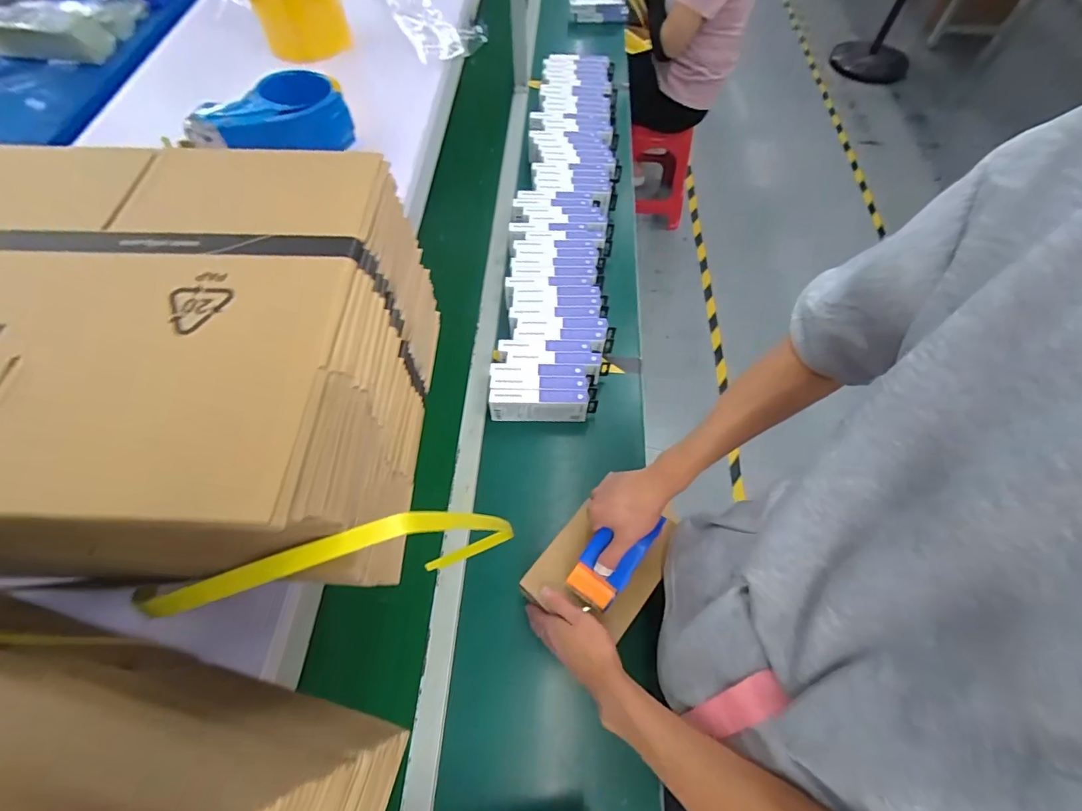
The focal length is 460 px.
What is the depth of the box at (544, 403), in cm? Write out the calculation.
Edge pixels: (488, 405), (588, 406)
Actual span ≈ 18.2 cm
Span in pixels = √((588 − 488)² + (406 − 405)²) = 100 px
Depth = focal length × actual span ÷ span in pixels = 460 × 18.2 ÷ 100 = 83.7 cm
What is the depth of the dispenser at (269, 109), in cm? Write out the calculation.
Edge pixels: (185, 120), (353, 121)
Actual span ≈ 18.4 cm
Span in pixels = √((353 − 185)² + (121 − 120)²) = 168 px
Depth = focal length × actual span ÷ span in pixels = 460 × 18.4 ÷ 168 = 50.4 cm
